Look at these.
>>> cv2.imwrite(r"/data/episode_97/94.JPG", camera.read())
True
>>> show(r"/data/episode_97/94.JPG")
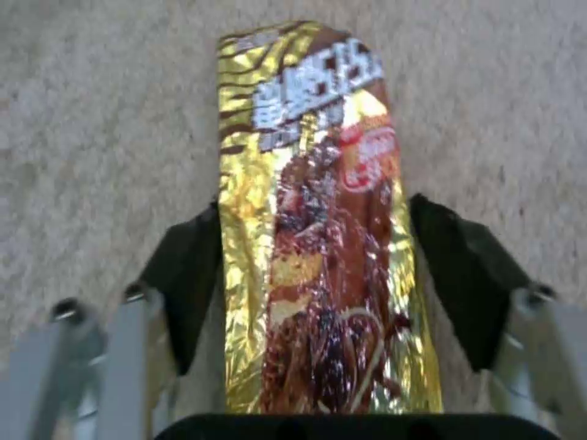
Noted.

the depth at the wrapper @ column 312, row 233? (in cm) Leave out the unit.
10.9
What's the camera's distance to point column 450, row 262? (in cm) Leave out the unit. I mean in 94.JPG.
10.2
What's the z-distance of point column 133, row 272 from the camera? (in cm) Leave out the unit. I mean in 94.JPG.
11.7
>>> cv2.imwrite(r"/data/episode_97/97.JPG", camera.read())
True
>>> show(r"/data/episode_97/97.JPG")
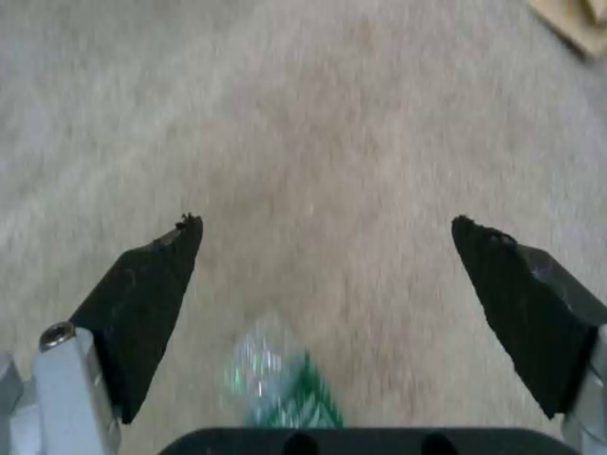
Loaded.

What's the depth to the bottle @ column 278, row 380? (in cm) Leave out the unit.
18.7
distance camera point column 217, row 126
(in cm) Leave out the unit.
29.6
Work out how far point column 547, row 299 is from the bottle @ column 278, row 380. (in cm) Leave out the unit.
14.4
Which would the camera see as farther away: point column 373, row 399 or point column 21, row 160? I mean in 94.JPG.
point column 21, row 160
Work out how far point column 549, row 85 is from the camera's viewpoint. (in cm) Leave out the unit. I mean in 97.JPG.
36.5
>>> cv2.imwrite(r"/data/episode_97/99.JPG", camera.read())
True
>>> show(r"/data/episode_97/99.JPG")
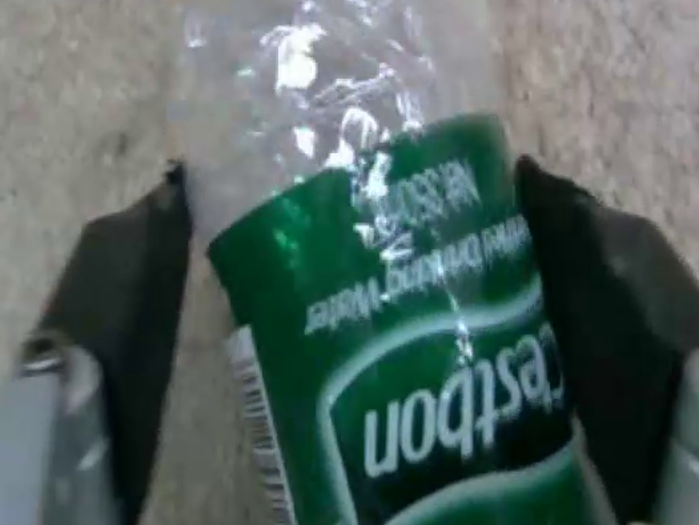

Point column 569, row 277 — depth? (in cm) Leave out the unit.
11.1
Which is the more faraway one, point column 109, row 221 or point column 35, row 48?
point column 35, row 48
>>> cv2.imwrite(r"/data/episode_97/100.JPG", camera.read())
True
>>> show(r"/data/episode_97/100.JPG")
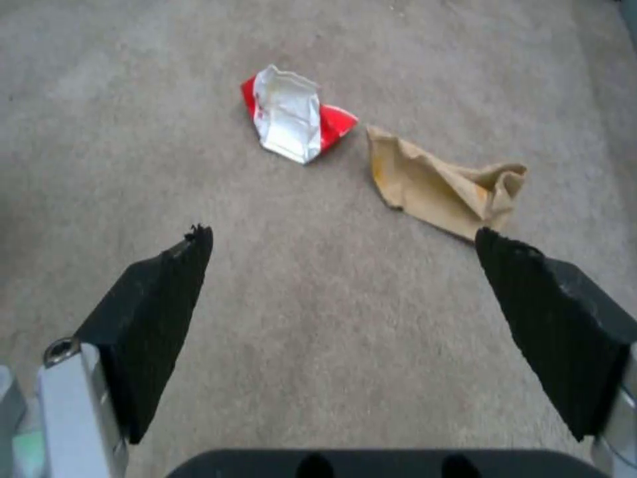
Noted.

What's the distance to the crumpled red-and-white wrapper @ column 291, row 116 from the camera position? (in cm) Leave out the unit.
40.5
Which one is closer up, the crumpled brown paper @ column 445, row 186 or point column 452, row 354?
point column 452, row 354
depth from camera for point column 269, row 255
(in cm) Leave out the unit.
34.0
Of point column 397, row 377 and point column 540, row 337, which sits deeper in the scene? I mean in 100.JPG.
point column 397, row 377
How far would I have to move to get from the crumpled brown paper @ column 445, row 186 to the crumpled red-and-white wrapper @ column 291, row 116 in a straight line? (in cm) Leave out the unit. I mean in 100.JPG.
19.6
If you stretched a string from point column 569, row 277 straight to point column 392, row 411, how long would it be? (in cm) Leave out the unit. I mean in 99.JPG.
3.5
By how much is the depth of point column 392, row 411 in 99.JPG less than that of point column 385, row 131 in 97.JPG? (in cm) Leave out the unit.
21.8
